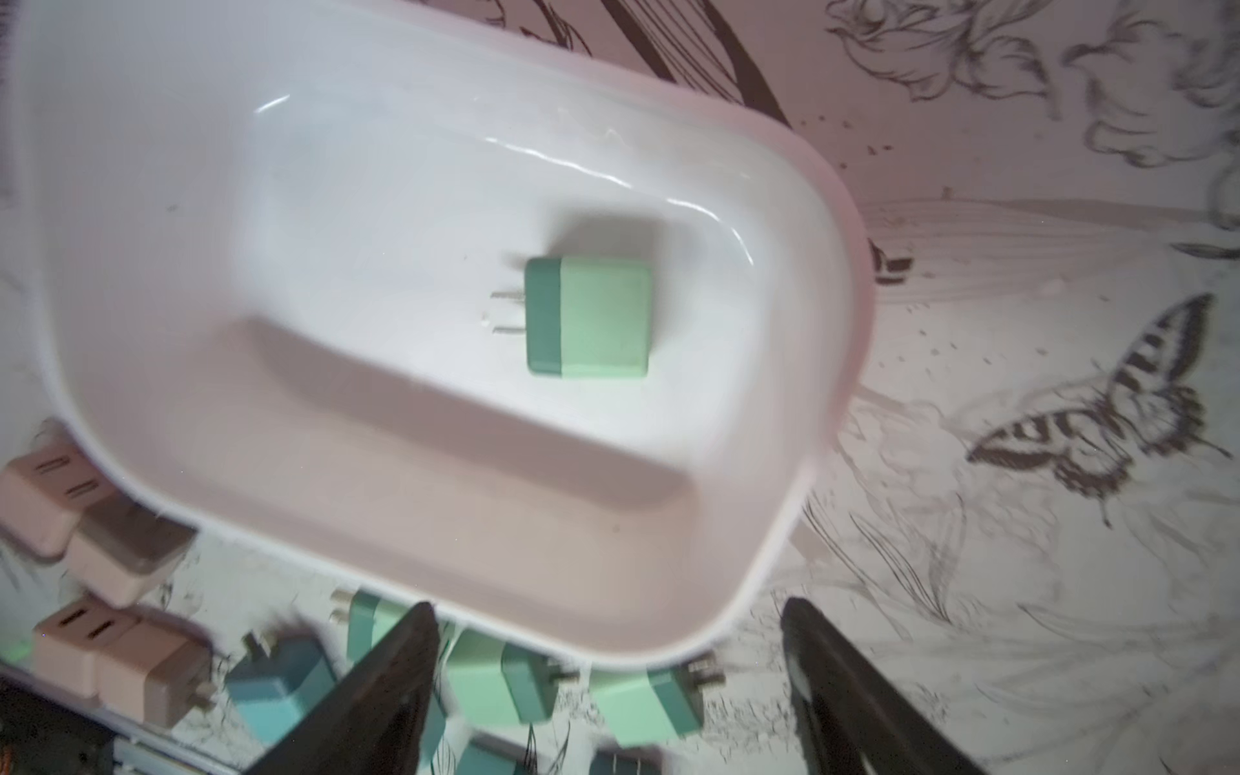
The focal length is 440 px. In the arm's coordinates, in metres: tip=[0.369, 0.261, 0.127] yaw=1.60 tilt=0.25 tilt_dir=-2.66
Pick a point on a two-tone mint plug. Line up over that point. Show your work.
Two-tone mint plug: pixel (588, 299)
Spot straight below the gripper: (640, 443)
Offset right in the image ≈ -0.018 m
Offset up in the image ≈ 0.062 m
Image right, in the arm's axes = (cos(yaw), sin(yaw)) = (cos(1.60), sin(1.60)) = (-0.029, 1.000)
Image up, in the arm's axes = (-sin(yaw), cos(yaw)) = (-1.000, -0.029)
Move = offset right * image right + offset up * image up = -0.018 * (-0.029, 1.000) + 0.062 * (-1.000, -0.029) = (-0.061, -0.020) m
New position = tip + move = (0.369, 0.261) + (-0.061, -0.020) = (0.308, 0.241) m
Length of the move = sqrt((-0.061)^2 + (-0.020)^2) = 0.064 m
Lined up before the move (within 0.02 m)? 0.064 >= 0.02, so no
